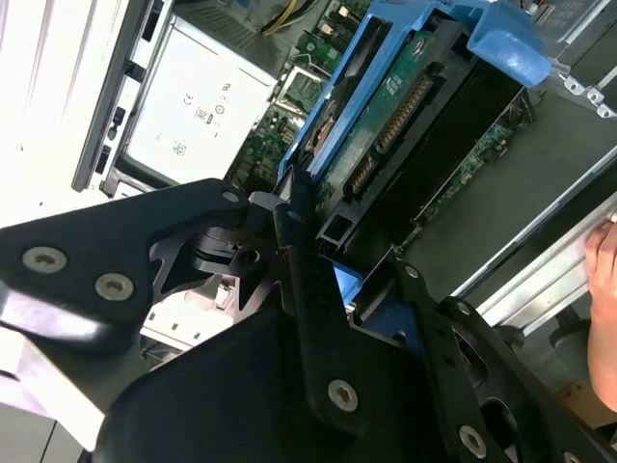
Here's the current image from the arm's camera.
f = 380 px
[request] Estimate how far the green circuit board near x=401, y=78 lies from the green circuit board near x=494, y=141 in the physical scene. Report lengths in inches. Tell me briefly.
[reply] ~14.3 inches
